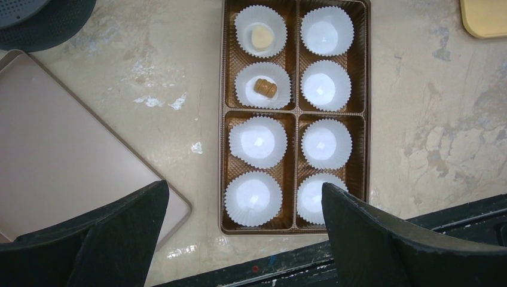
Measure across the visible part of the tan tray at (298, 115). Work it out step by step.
Physical size ~ 20.0 cm
Edge pixels: (220, 117), (369, 117)
Size in the image = 369 - 220 = 149 px
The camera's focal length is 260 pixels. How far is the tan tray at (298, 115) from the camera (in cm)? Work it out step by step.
Depth = focal length * physical size / size in the image = 260 * 20.0 / 149 = 34.9 cm
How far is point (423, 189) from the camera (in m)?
0.41
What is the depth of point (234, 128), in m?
0.35
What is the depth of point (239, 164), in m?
0.36
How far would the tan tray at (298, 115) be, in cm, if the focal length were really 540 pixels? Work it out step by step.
Depth = focal length * physical size / size in the image = 540 * 20.0 / 149 = 72.5 cm
